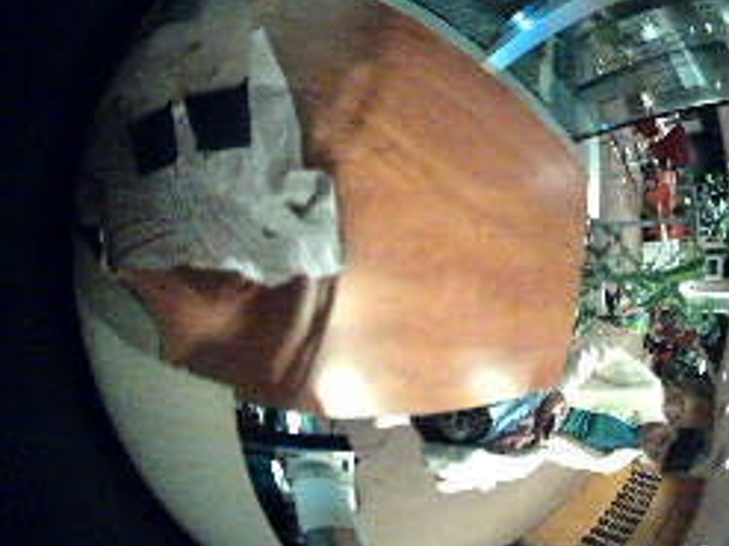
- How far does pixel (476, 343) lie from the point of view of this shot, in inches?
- 12.4 inches, roughly.
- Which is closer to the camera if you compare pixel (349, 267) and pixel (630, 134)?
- Pixel (349, 267), by the look of it.
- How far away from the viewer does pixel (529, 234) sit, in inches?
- 12.7 inches.
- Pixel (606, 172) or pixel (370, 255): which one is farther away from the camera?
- Pixel (606, 172) is more distant.
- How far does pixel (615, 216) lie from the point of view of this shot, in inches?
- 61.2 inches, roughly.
